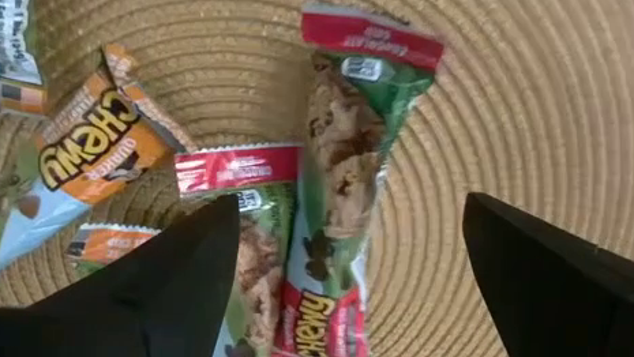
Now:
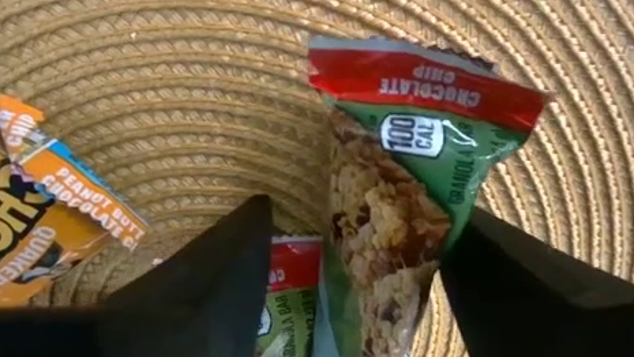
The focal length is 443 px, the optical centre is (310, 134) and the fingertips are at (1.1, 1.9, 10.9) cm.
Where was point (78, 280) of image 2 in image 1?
[133, 197]
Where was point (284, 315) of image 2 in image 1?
[271, 197]
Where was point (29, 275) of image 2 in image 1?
[113, 175]
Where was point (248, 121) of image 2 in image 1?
[272, 78]
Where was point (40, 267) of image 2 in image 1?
[122, 169]
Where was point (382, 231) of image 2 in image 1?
[341, 129]
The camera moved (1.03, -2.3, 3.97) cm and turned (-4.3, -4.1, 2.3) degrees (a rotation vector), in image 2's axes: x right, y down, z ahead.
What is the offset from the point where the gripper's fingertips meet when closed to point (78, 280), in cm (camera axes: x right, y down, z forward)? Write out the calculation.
Match in image 1: (133, 197)
Lens distortion: small
Corrected for the turn = (133, 197) rotated by (4.3, 4.1, -2.3) degrees = (172, 168)
Disparity in y = 168 - 280 = -112 px
Pixels from centre = 168 - 134 = 34 px
Depth = (focal length · move down - pixels from centre · move ahead) / disparity = (443 · (-2.3) - 34 · 3.97) / (-112) = (-1018.9 - 134.98) / (-112) = -1153.88 / (-112) = 10.3 cm
Right of the camera = (x - centre x) · depth / focal length = (78 - 310) · 10.3 / 443 = -5.4 cm
Down from the camera = (y - centre y) · depth / focal length = (280 - 134) · 10.3 / 443 = 3.4 cm
From the fingertips = (right, down, depth) - fingertips = (-5.4, 3.4, 10.3) - (1.1, 1.9, 10.9) = (-6.5, 1.5, -0.6) cm
Would closing now pinch that exact spot? no
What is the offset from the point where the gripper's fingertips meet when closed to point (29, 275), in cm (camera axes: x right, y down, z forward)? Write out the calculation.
Match in image 1: (113, 175)
Lens distortion: small
Corrected for the turn = (113, 175) rotated by (4.3, 4.1, -2.3) degrees = (152, 148)
Disparity in y = 148 - 275 = -127 px
Pixels from centre = 148 - 134 = 14 px
Depth = (focal length · move down - pixels from centre · move ahead) / disparity = (443 · (-2.3) - 14 · 3.97) / (-127) = (-1018.9 - 55.58) / (-127) = -1074.48 / (-127) = 8.5 cm
Right of the camera = (x - centre x) · depth / focal length = (29 - 310) · 8.5 / 443 = -5.4 cm
Down from the camera = (y - centre y) · depth / focal length = (275 - 134) · 8.5 / 443 = 2.7 cm
From the fingertips = (right, down, depth) - fingertips = (-5.4, 2.7, 8.5) - (1.1, 1.9, 10.9) = (-6.5, 0.8, -2.4) cm
Would closing now pinch that exact spot? no
